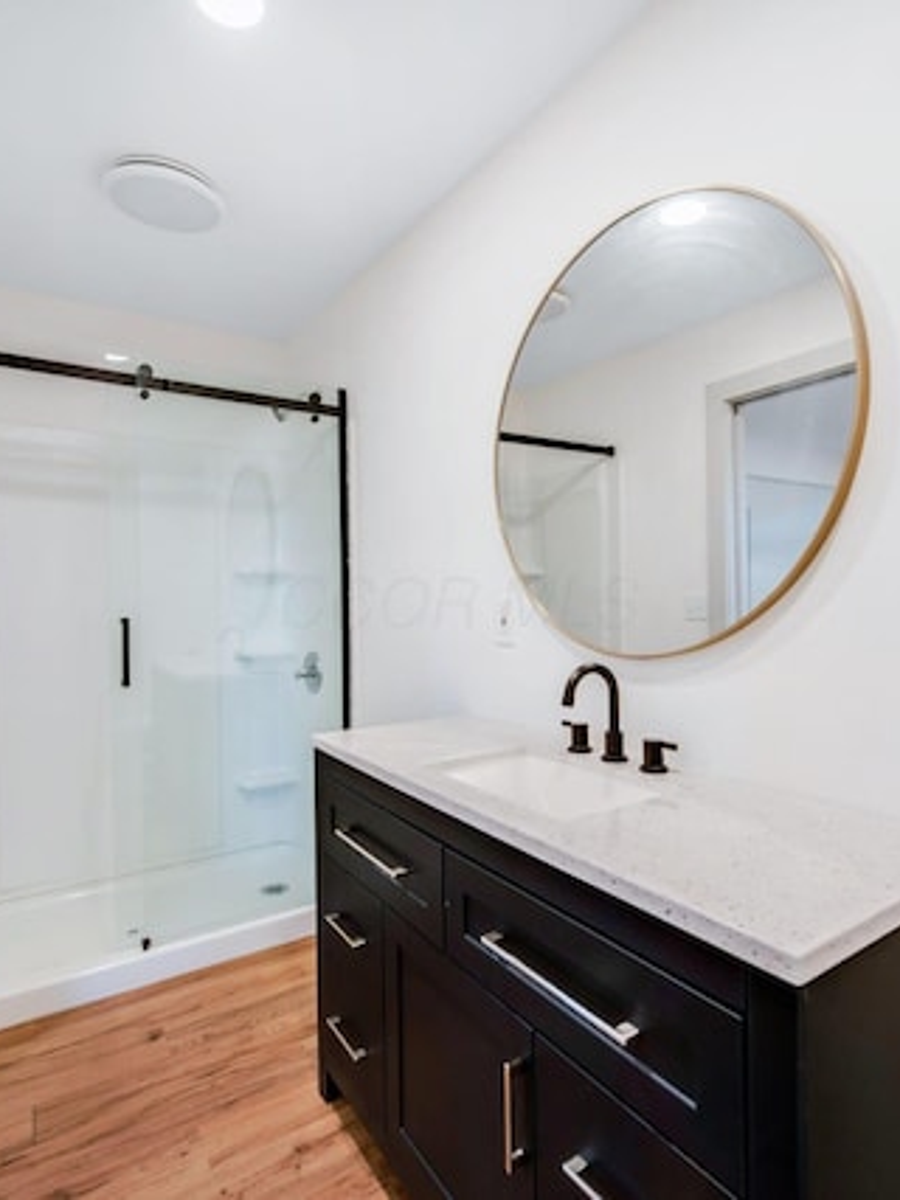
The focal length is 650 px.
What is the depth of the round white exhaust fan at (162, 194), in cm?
195.2
